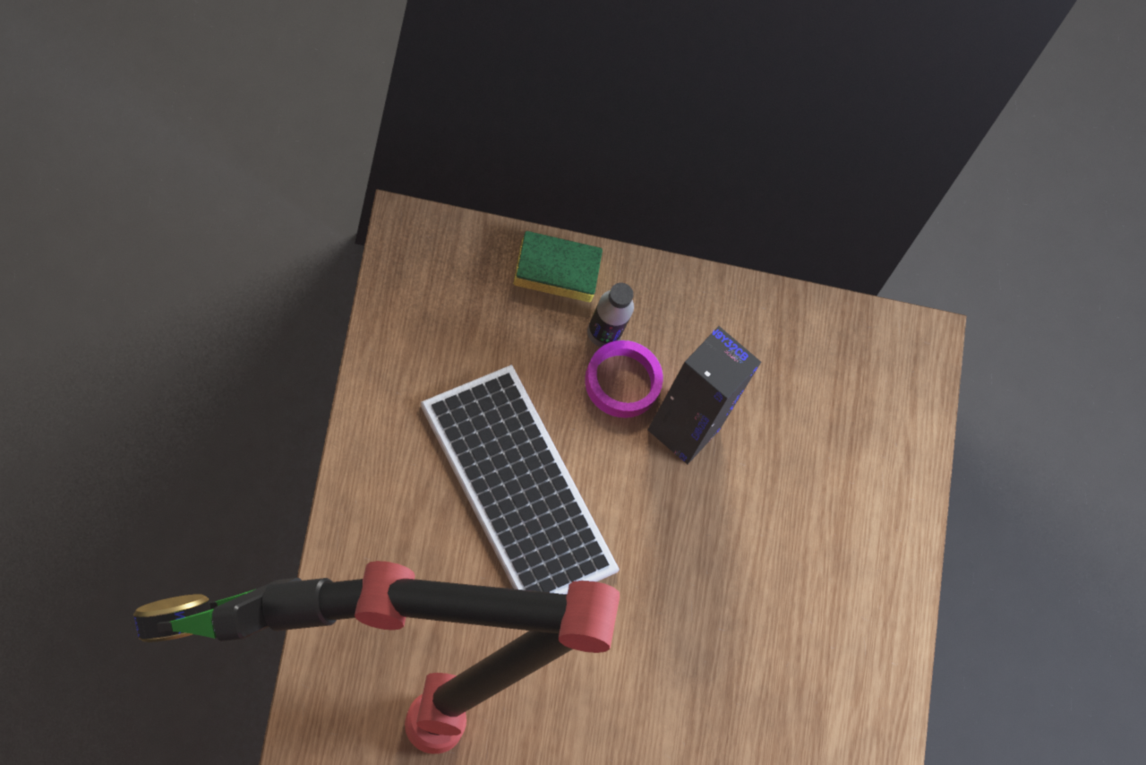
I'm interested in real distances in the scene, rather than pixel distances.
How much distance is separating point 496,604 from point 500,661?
0.146 m

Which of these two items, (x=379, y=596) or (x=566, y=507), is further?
(x=566, y=507)

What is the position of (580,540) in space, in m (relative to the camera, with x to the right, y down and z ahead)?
(0.009, 0.197, 3.205)

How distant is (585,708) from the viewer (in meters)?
3.141

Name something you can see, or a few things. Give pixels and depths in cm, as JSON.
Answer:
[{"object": "can", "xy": [167, 614], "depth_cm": 284.8}, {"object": "box", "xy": [704, 394], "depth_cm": 311.5}]

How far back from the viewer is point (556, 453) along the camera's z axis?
127.83 inches

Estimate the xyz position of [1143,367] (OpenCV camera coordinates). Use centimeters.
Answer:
(96.8, -2.5, 435.5)

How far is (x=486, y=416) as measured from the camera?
3.247 m

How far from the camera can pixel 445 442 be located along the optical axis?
3227 mm

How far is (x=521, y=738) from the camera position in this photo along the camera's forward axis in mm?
3112

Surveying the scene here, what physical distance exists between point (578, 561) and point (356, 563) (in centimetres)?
27.5

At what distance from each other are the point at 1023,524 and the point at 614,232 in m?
0.840

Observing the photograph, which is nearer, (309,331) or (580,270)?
(580,270)

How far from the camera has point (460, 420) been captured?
323.9 centimetres

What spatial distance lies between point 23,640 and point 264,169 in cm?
88.0

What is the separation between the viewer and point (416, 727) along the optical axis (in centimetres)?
305.9

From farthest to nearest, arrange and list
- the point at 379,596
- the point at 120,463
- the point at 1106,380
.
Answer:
the point at 1106,380 > the point at 120,463 > the point at 379,596

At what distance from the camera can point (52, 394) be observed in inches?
157.62
